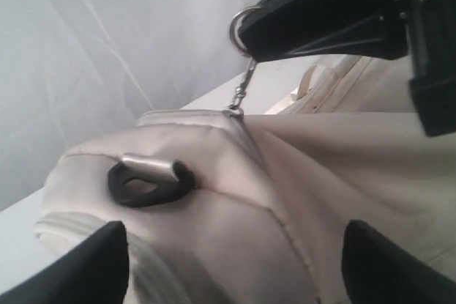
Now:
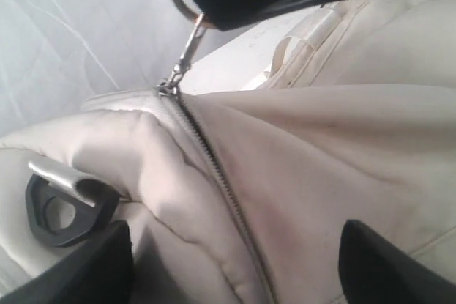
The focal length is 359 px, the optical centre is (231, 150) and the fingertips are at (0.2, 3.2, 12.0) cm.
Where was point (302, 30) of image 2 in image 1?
[328, 60]
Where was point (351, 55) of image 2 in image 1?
[373, 83]
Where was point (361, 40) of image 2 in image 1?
[383, 70]
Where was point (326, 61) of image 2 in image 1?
[351, 88]
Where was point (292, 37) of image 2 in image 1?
[318, 65]
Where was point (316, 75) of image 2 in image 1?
[341, 100]
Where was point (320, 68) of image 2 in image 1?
[345, 94]
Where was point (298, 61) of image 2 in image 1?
[324, 87]
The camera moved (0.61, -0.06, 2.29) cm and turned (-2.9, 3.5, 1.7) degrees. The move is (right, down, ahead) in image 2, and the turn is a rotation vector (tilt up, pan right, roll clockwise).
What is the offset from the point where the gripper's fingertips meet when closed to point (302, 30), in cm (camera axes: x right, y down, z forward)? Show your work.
In image 1: (328, 60)
Lens distortion: small
With the camera's turn undone = (328, 60) rotated by (2.9, -3.5, -1.7) degrees = (303, 39)
Disparity in y = 39 - 30 = 9 px, too small to triangulate
Depth ≈ 28.2 cm
Right of the camera = (x - centre x) · depth / focal length = (302 - 231) · 28.2 / 359 = 5.6 cm
Down from the camera = (y - centre y) · depth / focal length = (30 - 150) · 28.2 / 359 = -9.4 cm
Offset = (right, down, depth) - fingertips = (5.6, -9.4, 28.2) - (0.2, 3.2, 12.0) = (5.4, -12.6, 16.2) cm
Would closing now pinch that exact spot? no
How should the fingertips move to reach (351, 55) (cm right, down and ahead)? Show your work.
In image 1: (373, 83)
Lens distortion: small
With the camera's turn undone = (373, 83) rotated by (2.9, -3.5, -1.7) degrees = (347, 62)
Disparity in y = 62 - 55 = 7 px, too small to triangulate
Depth ≈ 25.2 cm
Right of the camera = (x - centre x) · depth / focal length = (351 - 231) · 25.2 / 359 = 8.4 cm
Down from the camera = (y - centre y) · depth / focal length = (55 - 150) · 25.2 / 359 = -6.7 cm
Offset = (right, down, depth) - fingertips = (8.4, -6.7, 25.2) - (0.2, 3.2, 12.0) = (8.2, -9.9, 13.2) cm
Would closing now pinch that exact spot? no
